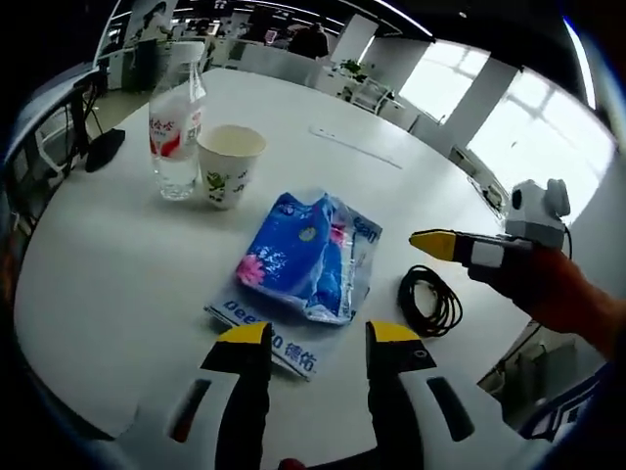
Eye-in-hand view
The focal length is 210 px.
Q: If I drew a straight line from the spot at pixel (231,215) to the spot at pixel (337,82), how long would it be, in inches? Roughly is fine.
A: ~130 in.
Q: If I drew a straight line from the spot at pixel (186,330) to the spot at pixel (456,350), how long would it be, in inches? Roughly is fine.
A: ~14 in.
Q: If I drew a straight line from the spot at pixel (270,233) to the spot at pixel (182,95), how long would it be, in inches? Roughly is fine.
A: ~6 in.
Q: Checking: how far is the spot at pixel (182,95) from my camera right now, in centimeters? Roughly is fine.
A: ~12 cm.
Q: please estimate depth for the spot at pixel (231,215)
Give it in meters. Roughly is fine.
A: ~0.22 m.
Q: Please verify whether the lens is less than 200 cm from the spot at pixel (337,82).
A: No.
